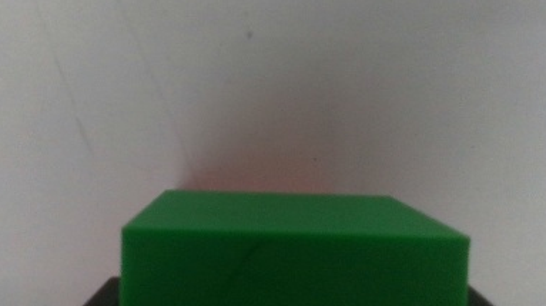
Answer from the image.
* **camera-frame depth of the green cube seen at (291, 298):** 9.9 cm.
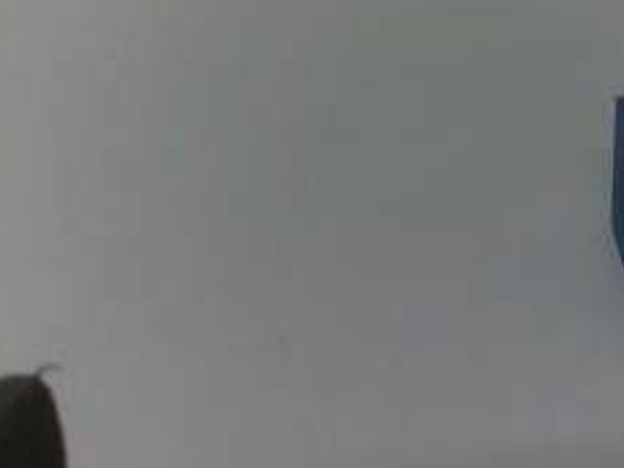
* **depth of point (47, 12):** 58.3 cm.
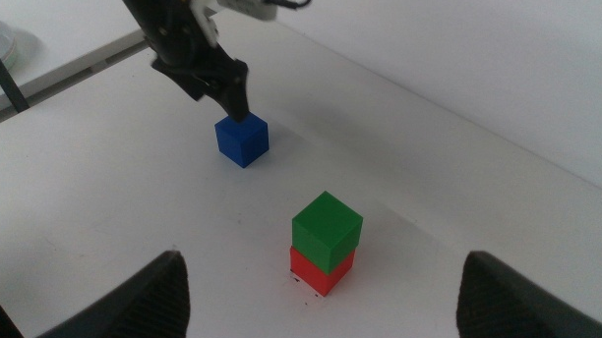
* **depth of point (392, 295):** 48.6 cm.
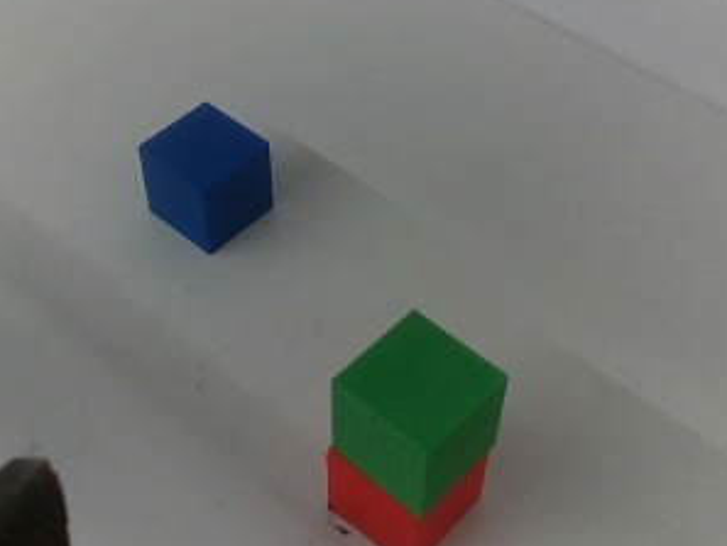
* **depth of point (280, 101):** 66.6 cm.
